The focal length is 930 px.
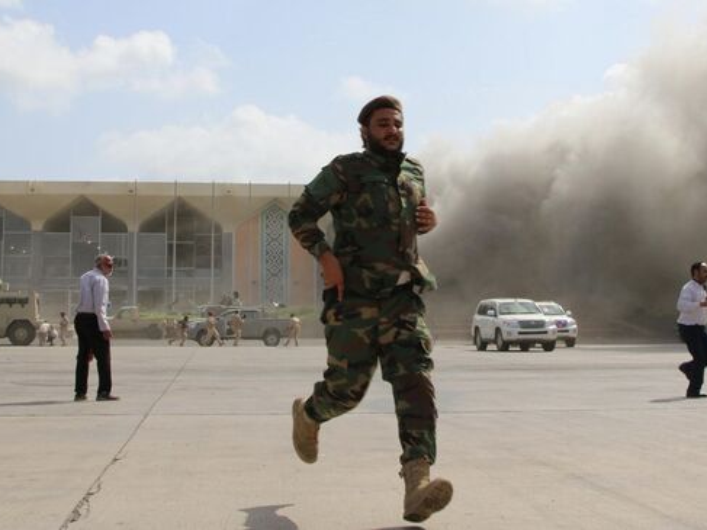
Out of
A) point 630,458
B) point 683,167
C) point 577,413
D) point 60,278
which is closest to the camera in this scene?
point 630,458

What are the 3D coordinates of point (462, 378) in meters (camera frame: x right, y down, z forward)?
(1.39, 1.45, 11.83)

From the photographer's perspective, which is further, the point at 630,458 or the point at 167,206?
the point at 167,206

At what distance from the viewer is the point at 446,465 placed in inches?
187

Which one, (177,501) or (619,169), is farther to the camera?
(619,169)

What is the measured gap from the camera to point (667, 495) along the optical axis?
12.8 ft

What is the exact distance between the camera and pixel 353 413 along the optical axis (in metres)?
7.44

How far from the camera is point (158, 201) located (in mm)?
52821

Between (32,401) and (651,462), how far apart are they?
230 inches

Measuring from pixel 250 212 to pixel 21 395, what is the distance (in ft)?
145

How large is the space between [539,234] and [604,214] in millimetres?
4620

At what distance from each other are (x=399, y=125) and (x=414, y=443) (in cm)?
125

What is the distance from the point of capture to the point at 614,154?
37783mm

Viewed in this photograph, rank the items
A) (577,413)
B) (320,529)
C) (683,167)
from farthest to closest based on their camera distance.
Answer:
(683,167) → (577,413) → (320,529)

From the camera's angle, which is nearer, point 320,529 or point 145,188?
point 320,529

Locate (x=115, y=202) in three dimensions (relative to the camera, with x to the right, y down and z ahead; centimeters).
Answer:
(-1345, -353, 5286)

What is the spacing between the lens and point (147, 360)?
662 inches

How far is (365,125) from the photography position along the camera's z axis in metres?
3.76

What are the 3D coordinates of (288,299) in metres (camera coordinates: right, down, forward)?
(-3.70, 1.97, 52.72)

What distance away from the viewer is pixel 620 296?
39296 mm

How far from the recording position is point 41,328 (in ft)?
98.2

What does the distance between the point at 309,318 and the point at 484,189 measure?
10.3 metres

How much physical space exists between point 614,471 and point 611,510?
0.92m
